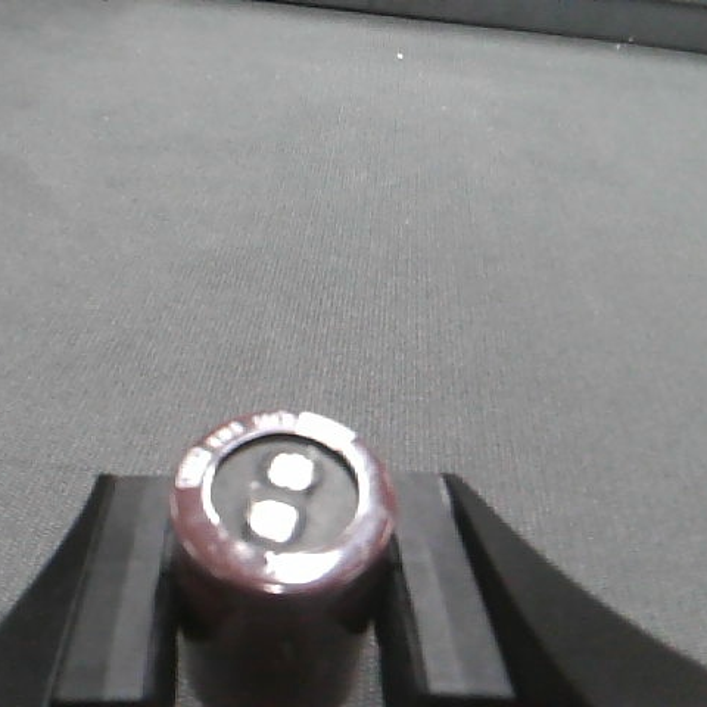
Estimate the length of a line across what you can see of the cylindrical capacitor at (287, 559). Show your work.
True size ≈ 2.6 cm
Opposite edges: (176, 559), (385, 559)
Apparent size = 385 − 176 = 209 px
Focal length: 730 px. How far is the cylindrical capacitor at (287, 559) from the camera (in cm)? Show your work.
Distance = focal length × true size / apparent size = 730 × 2.6 / 209 = 9.1 cm
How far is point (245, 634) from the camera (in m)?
0.093
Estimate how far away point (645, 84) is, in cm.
59.3
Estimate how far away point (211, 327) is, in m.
0.304
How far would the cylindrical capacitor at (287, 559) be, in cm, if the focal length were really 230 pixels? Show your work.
Distance = focal length × true size / apparent size = 230 × 2.6 / 209 = 2.9 cm
